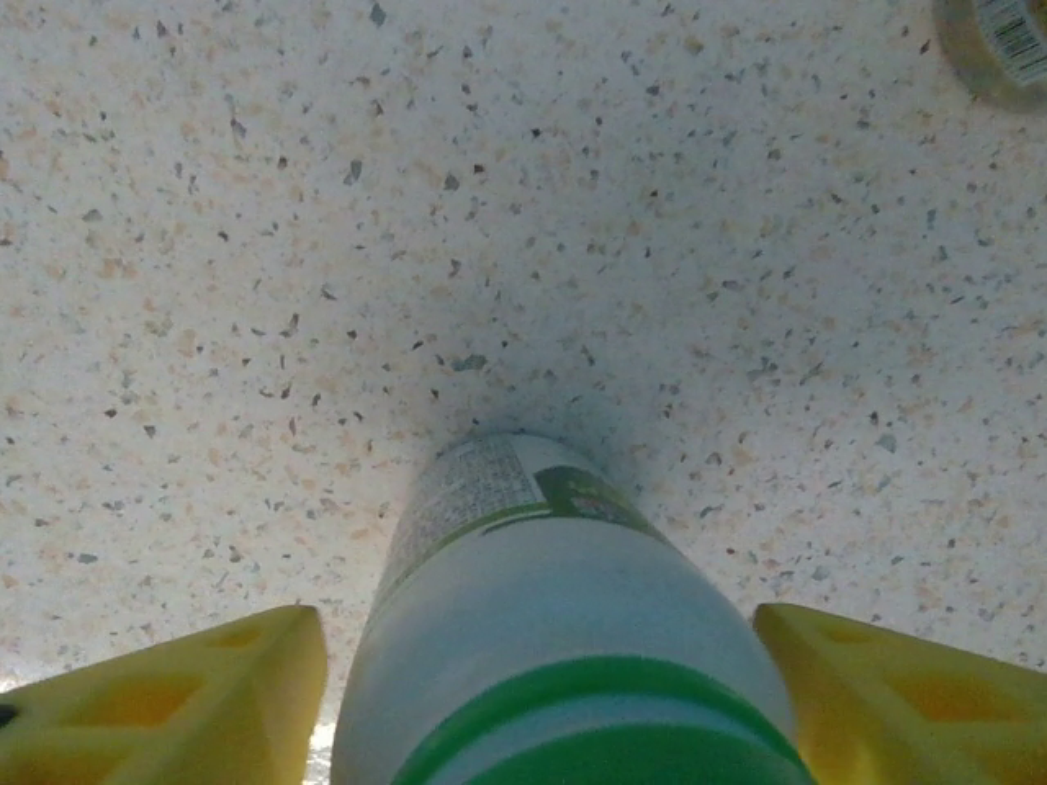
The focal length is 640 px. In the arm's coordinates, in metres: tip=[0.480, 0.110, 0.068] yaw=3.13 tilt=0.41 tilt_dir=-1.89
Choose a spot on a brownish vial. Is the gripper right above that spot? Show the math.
Brownish vial: at (998, 41)
Spot straight below the gripper: (504, 537)
Offset right in the picture ≈ 0.103 m
Offset up in the picture ≈ 0.105 m
Picture right, in the arm's axes = (cos(yaw), sin(yaw)) = (cos(3.13), sin(3.13)) = (-1.000, 0.012)
Picture up, in the arm's axes = (-sin(yaw), cos(yaw)) = (-0.012, -1.000)
Move = offset right · picture right + offset up · picture up = 0.103 · (-1.000, 0.012) + 0.105 · (-0.012, -1.000) = (-0.104, -0.104) m
Goal = tip + move = (0.480, 0.110) + (-0.104, -0.104) = (0.376, 0.006) m
Length of the move = √((-0.104)² + (-0.104)²) = 0.147 m
Lined up (within 0.02 m)? 0.147 ≥ 0.02, so no
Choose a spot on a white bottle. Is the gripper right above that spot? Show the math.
White bottle: at (491, 491)
Spot straight below the gripper: (504, 537)
Offset right in the picture ≈ -0.006 m
Offset up in the picture ≈ 0.022 m
Picture right, in the arm's axes = (cos(yaw), sin(yaw)) = (cos(3.13), sin(3.13)) = (-1.000, 0.012)
Picture up, in the arm's axes = (-sin(yaw), cos(yaw)) = (-0.012, -1.000)
Move = offset right · picture right + offset up · picture up = -0.006 · (-1.000, 0.012) + 0.022 · (-0.012, -1.000) = (0.006, -0.022) m
Goal = tip + move = (0.480, 0.110) + (0.006, -0.022) = (0.486, 0.088) m
Length of the move = √(0.006² + (-0.022)²) = 0.023 m
Lined up (within 0.02 m)? 0.023 ≥ 0.02, so no
